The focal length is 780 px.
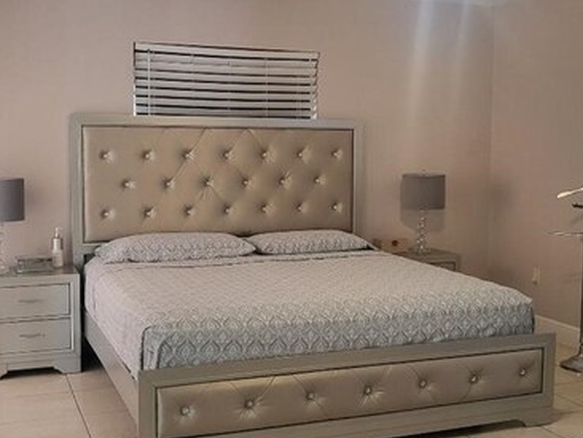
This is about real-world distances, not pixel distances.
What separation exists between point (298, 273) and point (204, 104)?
1521 mm

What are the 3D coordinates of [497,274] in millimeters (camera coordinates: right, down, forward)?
(1546, 418, 5848)

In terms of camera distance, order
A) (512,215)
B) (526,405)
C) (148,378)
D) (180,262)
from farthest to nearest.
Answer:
(512,215) → (180,262) → (526,405) → (148,378)

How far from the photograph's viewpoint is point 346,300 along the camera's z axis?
11.2 ft

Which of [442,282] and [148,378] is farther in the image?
[442,282]

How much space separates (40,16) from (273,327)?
8.65 ft

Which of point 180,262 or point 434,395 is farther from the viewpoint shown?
point 180,262

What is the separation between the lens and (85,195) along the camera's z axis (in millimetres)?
4744

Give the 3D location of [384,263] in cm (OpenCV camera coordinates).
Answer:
(53, 25, 444)

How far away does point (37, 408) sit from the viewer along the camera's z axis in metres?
3.92

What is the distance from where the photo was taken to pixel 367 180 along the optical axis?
5.48 m

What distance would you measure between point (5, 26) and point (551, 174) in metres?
3.59

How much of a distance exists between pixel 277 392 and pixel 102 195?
2.12m

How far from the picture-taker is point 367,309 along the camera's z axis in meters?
3.35

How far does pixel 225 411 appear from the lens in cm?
307

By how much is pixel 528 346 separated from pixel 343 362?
3.03 feet

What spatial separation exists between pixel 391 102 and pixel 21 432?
10.7 ft

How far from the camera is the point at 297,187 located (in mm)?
5194

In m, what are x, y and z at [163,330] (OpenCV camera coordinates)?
(-0.49, 0.43, 3.03)

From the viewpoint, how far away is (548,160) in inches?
208

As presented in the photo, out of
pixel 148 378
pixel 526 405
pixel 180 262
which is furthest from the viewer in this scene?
pixel 180 262

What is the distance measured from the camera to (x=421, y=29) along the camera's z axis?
18.2 ft
